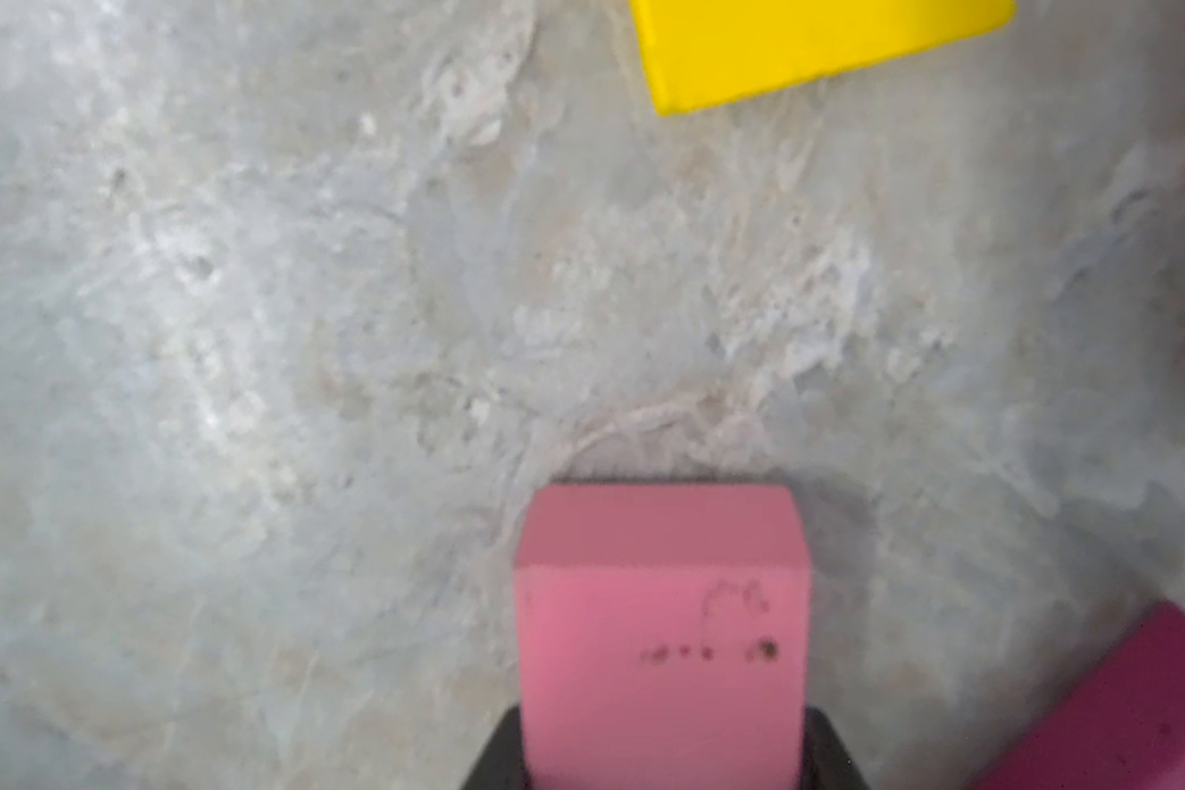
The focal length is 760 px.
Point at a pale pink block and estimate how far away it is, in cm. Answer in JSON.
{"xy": [661, 578], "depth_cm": 7.2}
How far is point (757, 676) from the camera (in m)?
0.07
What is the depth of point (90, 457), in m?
0.08
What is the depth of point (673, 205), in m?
0.08
